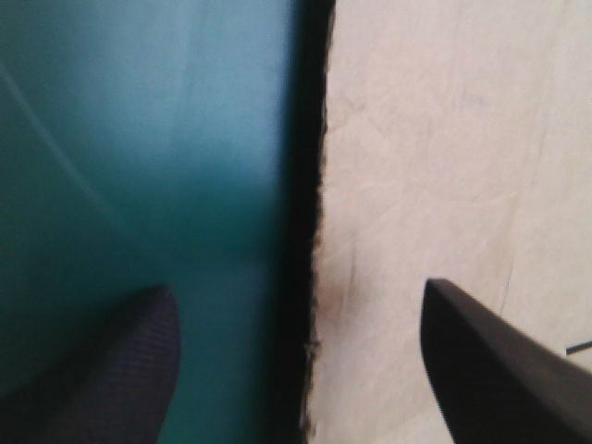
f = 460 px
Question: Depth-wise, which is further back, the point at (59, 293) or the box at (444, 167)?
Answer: the box at (444, 167)

